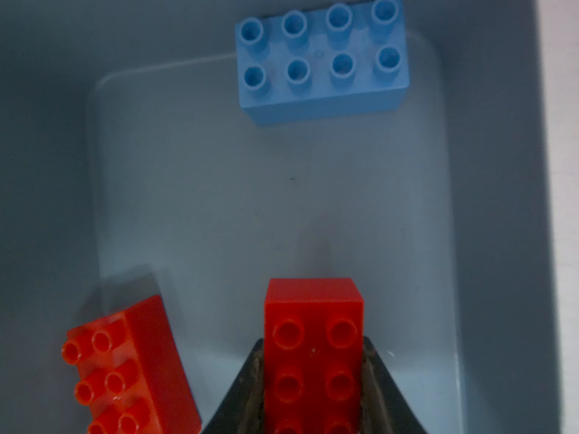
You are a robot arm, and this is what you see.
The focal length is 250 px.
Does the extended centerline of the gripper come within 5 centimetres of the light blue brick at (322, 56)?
Nope
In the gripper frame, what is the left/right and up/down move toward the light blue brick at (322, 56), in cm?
0.3 centimetres to the right, 9.4 centimetres up
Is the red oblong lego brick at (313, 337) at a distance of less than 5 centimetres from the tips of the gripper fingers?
Yep
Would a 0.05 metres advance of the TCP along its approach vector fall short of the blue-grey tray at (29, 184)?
Nope
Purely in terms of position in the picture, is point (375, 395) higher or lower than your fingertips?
Lower
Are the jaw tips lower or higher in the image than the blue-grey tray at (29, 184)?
Lower
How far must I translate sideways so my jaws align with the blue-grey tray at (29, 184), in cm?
11.7 centimetres to the left
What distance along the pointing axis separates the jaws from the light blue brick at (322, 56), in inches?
1.7 inches
